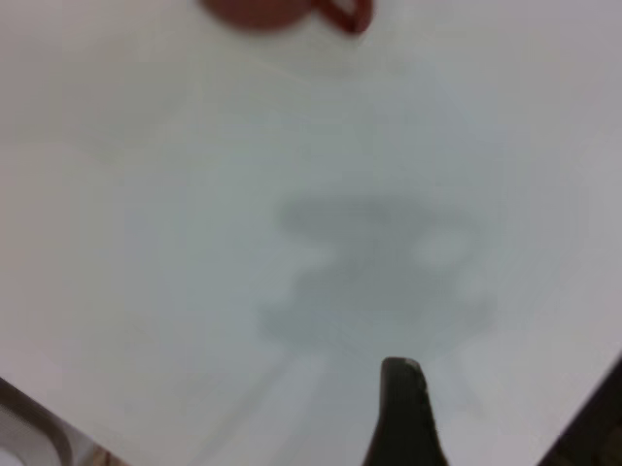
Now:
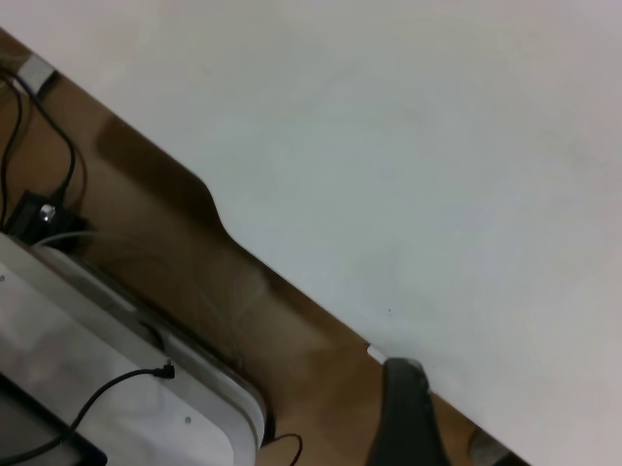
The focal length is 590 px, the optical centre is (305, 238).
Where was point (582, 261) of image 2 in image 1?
[360, 344]
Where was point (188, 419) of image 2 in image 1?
out of view
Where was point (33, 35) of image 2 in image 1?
out of view
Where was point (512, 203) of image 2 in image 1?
[280, 273]
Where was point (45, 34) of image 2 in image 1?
out of view
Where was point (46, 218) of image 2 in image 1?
out of view
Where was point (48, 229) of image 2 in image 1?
out of view
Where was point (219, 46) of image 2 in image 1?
out of view
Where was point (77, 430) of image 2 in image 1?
out of view
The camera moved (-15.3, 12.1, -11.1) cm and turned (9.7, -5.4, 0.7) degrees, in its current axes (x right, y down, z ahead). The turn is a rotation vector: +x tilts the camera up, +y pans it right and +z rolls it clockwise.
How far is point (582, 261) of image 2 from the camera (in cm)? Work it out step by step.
Match in image 1: (360, 344)
Lens distortion: small
Without the rotation = (360, 344) rotated by (-9.7, 5.4, -0.7) degrees = (423, 453)
Parallax in y = 453 − 261 = 192 px
Pixels from centre = 453 − 238 = 215 px
Depth = (focal length × move down − pixels from centre × move ahead) / parallax = (590 × 12.1 − 215 × (-11.1)) / 192 = (7139 − (-2386.5)) / 192 = 9525.5 / 192 = 49.6 cm
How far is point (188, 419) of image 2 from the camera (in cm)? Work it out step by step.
Match in image 1: out of view, so can't triangulate
Estimated depth ≈ 74.6 cm
